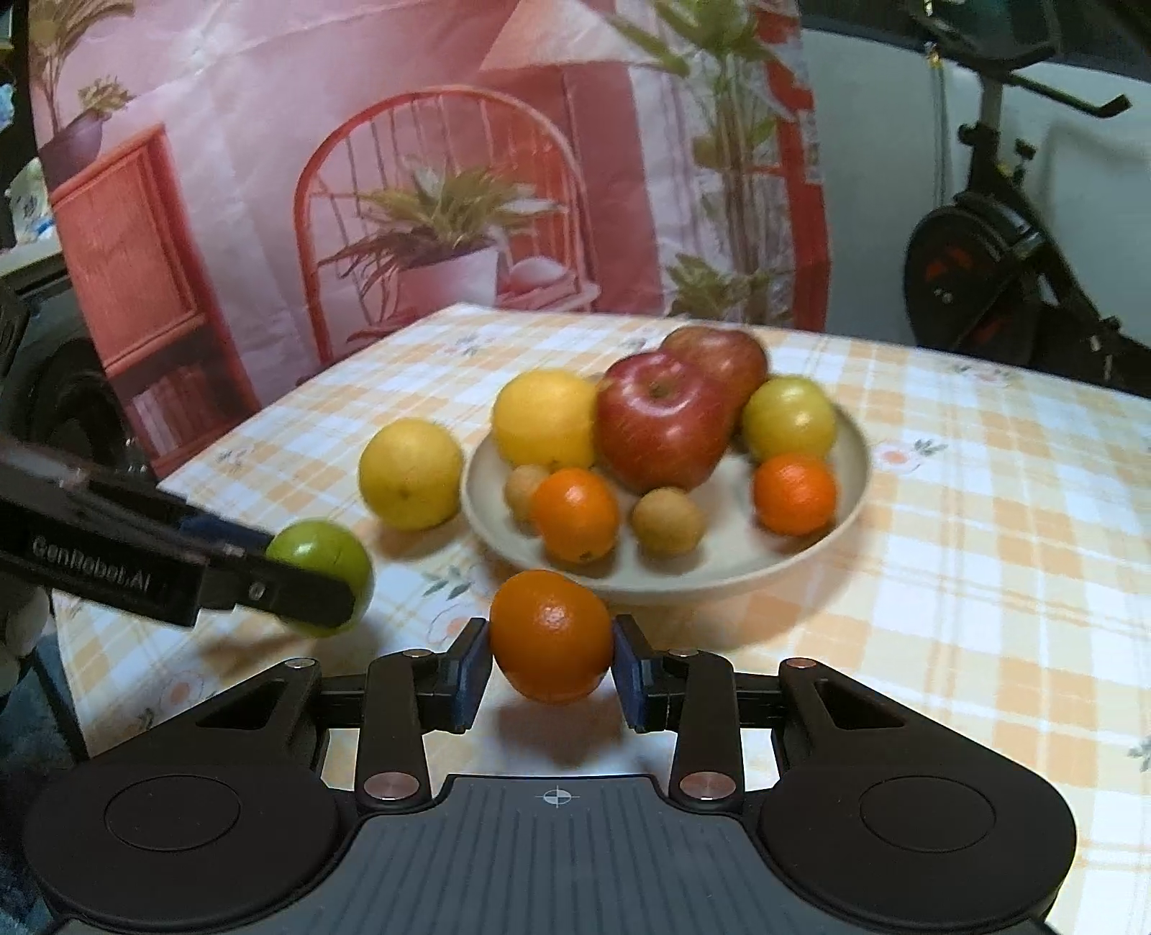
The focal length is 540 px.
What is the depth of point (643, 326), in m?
0.470
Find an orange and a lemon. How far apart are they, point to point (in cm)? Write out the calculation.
Orange: pixel (549, 631), depth ≈ 12.9 cm
Lemon: pixel (414, 462), depth ≈ 24.4 cm
Difference in the image plane ≈ 8.1 cm
Depth difference = 24.4 - 12.9 = 11.5 cm
Distance = √(difference in the image plane² + depth difference²) = √(8.1² + 11.5²) = 14.1 cm
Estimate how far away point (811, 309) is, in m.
0.910
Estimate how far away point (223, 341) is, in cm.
61.2
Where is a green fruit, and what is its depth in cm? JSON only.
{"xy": [321, 546], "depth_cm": 18.3}
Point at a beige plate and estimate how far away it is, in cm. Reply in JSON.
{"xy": [737, 557], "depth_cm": 21.1}
